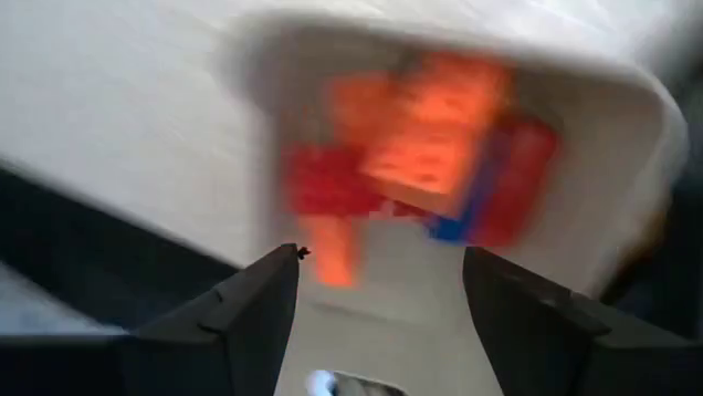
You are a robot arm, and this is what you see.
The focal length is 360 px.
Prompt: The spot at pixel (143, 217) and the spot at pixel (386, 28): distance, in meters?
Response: 0.210

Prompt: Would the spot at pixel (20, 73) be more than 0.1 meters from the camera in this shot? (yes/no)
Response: yes

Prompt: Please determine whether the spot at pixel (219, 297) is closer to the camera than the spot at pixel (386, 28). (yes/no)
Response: yes

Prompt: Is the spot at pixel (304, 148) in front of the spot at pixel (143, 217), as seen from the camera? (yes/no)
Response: yes

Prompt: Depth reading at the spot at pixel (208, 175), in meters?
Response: 0.231

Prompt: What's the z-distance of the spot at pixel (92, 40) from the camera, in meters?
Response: 0.202

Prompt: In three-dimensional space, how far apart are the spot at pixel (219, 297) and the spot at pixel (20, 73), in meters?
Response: 0.254

